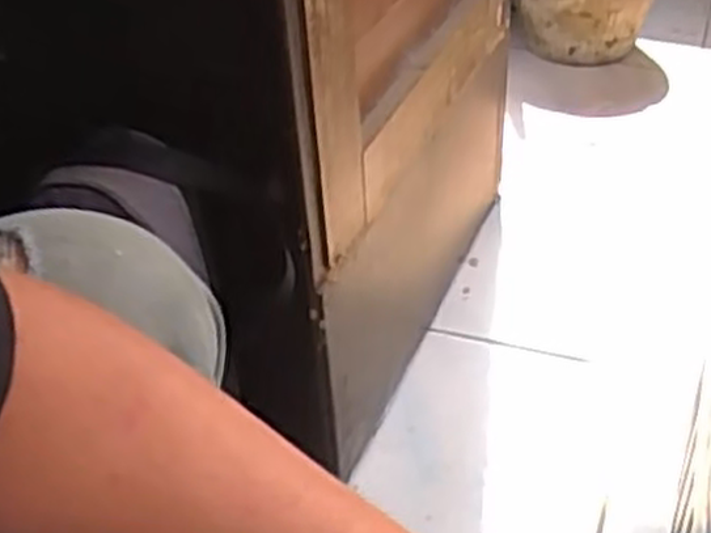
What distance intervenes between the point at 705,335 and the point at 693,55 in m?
0.655

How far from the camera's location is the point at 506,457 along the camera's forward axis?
778 millimetres

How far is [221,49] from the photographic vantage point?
0.549 m

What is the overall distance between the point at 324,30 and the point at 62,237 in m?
0.215

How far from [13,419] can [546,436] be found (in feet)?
1.811

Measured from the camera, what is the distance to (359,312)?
0.708 meters

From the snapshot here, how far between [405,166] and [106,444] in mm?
451

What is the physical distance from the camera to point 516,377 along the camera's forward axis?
843 millimetres

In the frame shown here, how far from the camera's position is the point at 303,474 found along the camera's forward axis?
339mm

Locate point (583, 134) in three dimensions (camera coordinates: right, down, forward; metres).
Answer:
(0.287, -0.166, 1.178)

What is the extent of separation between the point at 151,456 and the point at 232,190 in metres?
0.266

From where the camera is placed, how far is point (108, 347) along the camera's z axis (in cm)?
32.7

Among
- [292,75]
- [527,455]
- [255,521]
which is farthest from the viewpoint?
[527,455]

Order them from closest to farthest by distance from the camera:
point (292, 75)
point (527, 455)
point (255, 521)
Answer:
1. point (255, 521)
2. point (292, 75)
3. point (527, 455)

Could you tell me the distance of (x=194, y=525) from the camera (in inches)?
12.61

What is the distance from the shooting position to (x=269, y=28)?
0.531m

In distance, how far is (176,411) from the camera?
32.6 centimetres

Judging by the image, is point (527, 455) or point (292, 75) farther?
point (527, 455)

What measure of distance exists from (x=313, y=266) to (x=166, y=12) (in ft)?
0.560

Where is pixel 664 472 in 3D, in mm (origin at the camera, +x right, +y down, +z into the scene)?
(245, 164, 737)

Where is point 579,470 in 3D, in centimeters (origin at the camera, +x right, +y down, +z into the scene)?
(18.1, 16.5, 75.8)

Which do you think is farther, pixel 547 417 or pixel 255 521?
pixel 547 417
